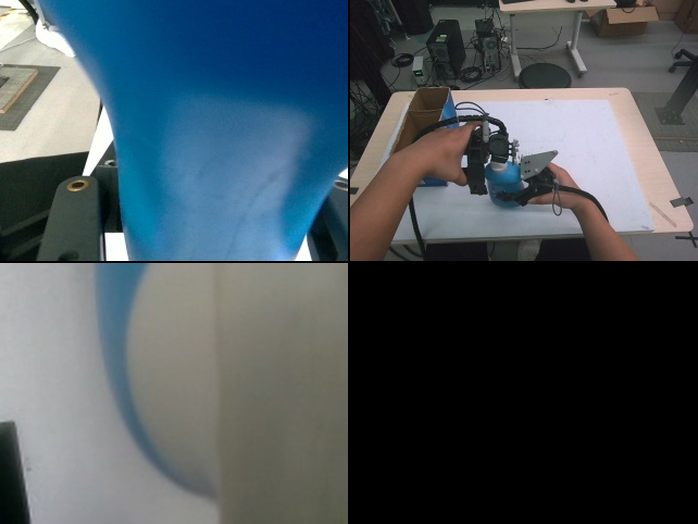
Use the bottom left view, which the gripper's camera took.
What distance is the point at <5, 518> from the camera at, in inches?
Approx. 3.6in
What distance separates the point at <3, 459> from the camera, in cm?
Approx. 9.1cm
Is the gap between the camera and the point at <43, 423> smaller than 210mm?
No
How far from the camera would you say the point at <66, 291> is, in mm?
Approx. 264mm
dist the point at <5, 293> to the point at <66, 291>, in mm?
Approx. 35mm
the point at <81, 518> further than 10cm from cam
Yes
